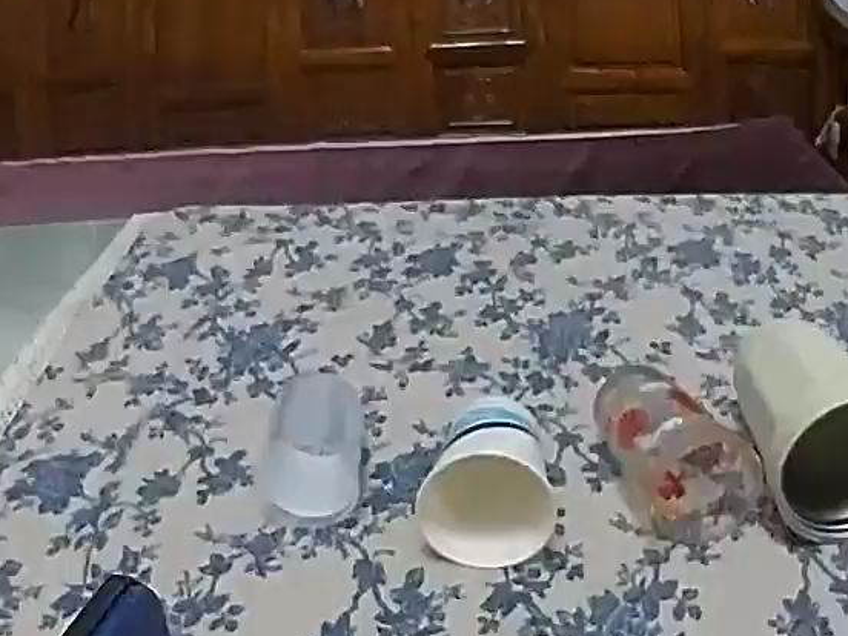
**Question:** After swapping the positions of the frosted plastic cup at (318, 421) and the white paper cup at (489, 498) in an editor, which side of the frosted plastic cup at (318, 421) is the white paper cup at (489, 498) on, right or left?
(A) left (B) right
**Answer:** (A) left

**Question:** A vertical partition drawn in the image halfway between the frosted plastic cup at (318, 421) and the white paper cup at (489, 498) splits the picture in two. Which part holds the white paper cup at (489, 498): left or right?
(A) left (B) right
**Answer:** (B) right

